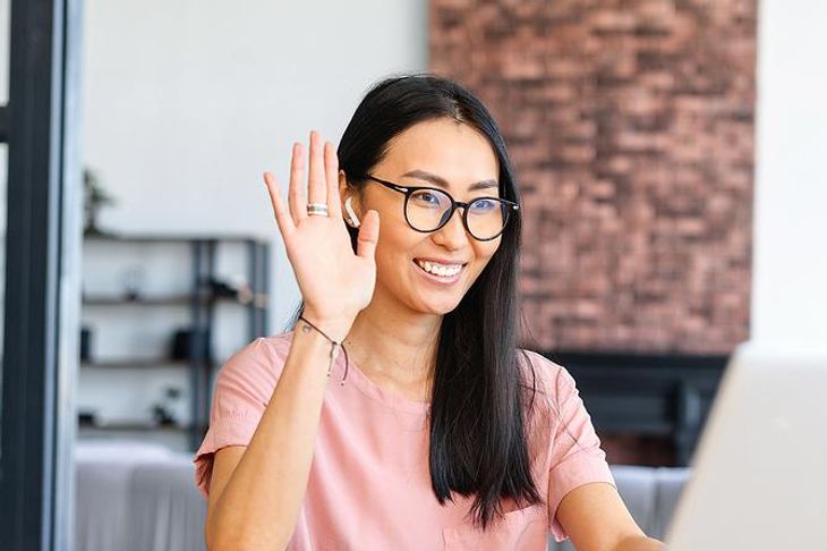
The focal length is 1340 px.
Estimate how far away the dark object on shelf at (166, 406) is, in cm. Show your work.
Endpoints: (167, 386), (167, 427)
Actual size ≈ 23.9 cm
Size in pixels = 427 - 386 = 41 px
Depth = focal length * actual size / size in pixels = 1340 * 23.9 / 41 = 781.1 cm
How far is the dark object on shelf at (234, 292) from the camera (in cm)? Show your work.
Endpoints: (206, 285), (256, 297)
Actual size ≈ 28.8 cm
Size in pixels = sqrt((256 - 206)^2 + (297 - 285)^2) = 51 px
Depth = focal length * actual size / size in pixels = 1340 * 28.8 / 51 = 756.7 cm
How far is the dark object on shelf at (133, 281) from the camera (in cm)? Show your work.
Endpoints: (133, 265), (133, 301)
Actual size ≈ 21.1 cm
Size in pixels = 301 - 265 = 36 px
Depth = focal length * actual size / size in pixels = 1340 * 21.1 / 36 = 785.4 cm
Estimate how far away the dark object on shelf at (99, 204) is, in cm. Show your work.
Endpoints: (92, 168), (93, 235)
Actual size ≈ 38.3 cm
Size in pixels = sqrt((93 - 92)^2 + (235 - 168)^2) = 67 px
Depth = focal length * actual size / size in pixels = 1340 * 38.3 / 67 = 766.0 cm
